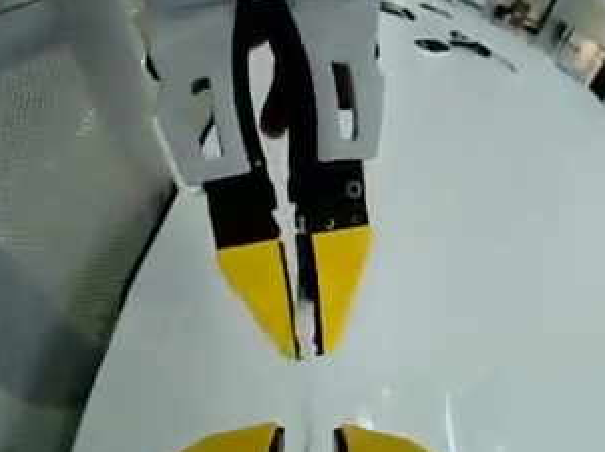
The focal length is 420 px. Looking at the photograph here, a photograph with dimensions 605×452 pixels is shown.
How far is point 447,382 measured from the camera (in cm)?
27.7

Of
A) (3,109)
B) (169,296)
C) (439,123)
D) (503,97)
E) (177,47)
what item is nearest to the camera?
(177,47)

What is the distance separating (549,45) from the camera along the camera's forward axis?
16.813 feet

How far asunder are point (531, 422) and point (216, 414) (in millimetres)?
236

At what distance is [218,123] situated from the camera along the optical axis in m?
0.143

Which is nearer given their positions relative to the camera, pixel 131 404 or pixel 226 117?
pixel 226 117

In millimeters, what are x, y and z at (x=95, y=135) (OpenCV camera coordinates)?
(-143, -62, 265)

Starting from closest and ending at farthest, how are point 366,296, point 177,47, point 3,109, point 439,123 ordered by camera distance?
point 177,47, point 3,109, point 366,296, point 439,123

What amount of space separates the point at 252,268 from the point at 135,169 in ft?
0.622

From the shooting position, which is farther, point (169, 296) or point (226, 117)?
point (169, 296)

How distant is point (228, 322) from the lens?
0.852 feet

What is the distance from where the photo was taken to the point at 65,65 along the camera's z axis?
0.232 m

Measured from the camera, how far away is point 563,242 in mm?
468

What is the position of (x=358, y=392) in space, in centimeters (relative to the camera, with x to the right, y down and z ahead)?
(3.5, 10.5, 25.3)

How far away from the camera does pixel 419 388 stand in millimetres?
267

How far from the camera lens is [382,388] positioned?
0.852 ft

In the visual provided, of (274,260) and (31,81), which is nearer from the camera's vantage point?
(274,260)

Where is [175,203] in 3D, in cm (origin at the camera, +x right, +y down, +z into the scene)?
(-9.6, -1.7, 31.3)

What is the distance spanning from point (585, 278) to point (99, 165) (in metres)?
0.521

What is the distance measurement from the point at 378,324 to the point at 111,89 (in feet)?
0.848

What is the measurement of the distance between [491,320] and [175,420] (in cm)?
26.3

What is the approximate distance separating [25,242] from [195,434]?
0.143 m

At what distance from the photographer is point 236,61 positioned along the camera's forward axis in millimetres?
142
